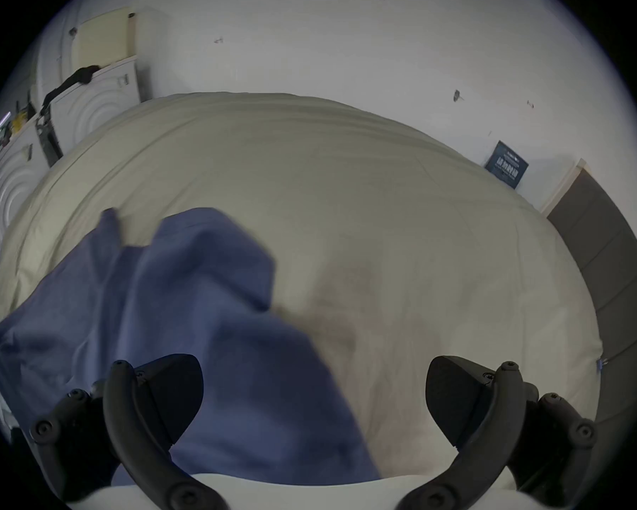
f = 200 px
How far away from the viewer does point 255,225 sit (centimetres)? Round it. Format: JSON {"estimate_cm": 17}
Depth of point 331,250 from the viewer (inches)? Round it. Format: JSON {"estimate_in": 6}
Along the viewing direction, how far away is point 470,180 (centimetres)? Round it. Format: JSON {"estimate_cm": 34}
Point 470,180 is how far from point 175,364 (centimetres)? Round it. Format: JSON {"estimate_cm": 53}
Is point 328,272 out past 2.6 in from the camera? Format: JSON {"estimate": true}
